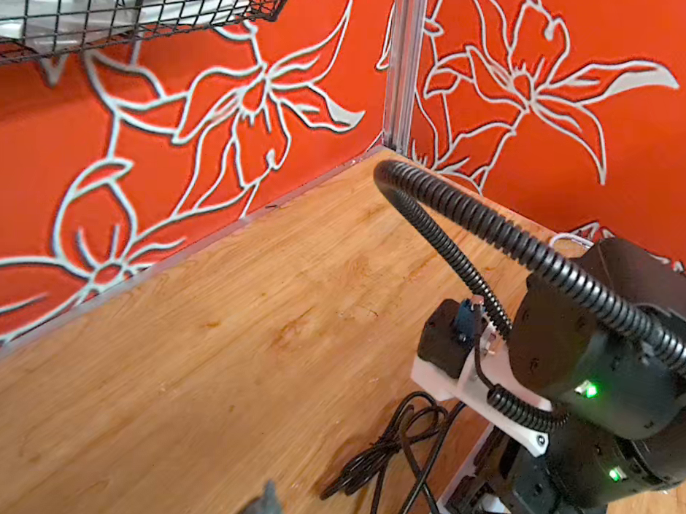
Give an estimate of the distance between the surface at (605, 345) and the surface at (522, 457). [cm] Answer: About 13.4 centimeters.
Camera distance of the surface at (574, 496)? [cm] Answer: About 23.6 centimeters.
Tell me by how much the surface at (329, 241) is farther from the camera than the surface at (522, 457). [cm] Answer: About 38.5 centimeters.
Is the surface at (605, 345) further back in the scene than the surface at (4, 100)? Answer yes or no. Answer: No.
